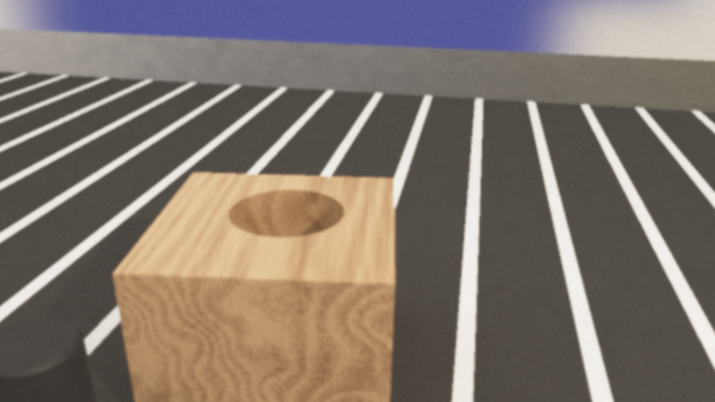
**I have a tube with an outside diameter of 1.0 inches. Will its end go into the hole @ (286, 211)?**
Yes.

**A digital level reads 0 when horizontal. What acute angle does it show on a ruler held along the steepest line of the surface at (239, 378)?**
90°.

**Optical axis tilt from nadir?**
67°.

